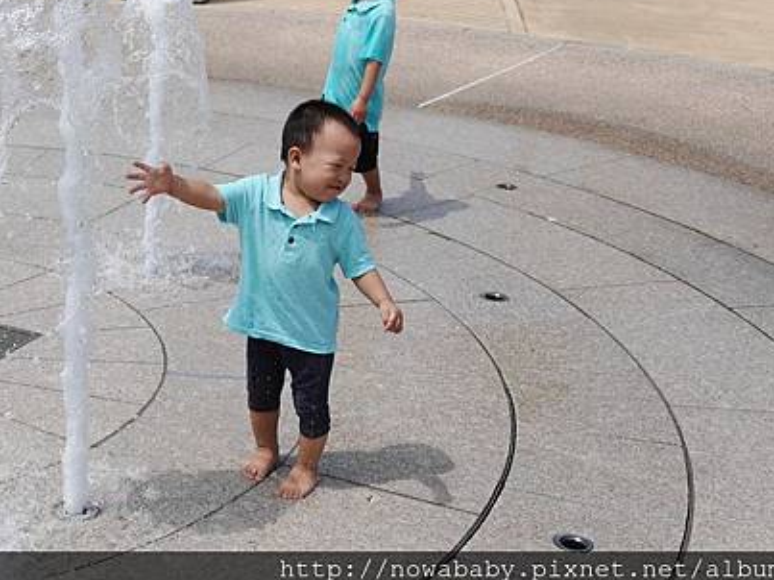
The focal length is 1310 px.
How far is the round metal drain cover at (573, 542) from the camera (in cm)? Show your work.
Edge pixels: (553, 541), (594, 544)
Actual span ~ 13.7 cm
Apparent span = sqrt((594 - 553)**2 + (544 - 541)**2) = 41 px
Depth = focal length * actual span / apparent span = 1310 * 13.7 / 41 = 437.7 cm
